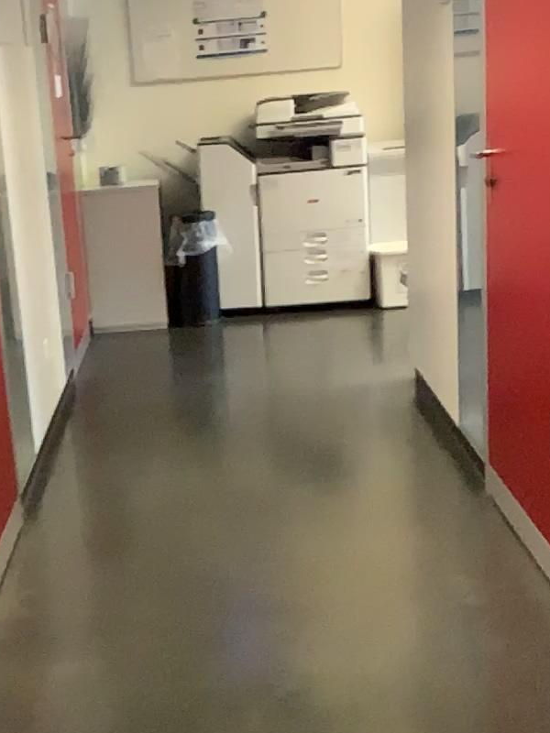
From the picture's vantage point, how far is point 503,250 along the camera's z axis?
164 inches

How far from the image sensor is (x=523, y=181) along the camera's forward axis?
3983mm

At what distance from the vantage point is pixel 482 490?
4.69m

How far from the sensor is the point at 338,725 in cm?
311

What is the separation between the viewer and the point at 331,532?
14.4 ft
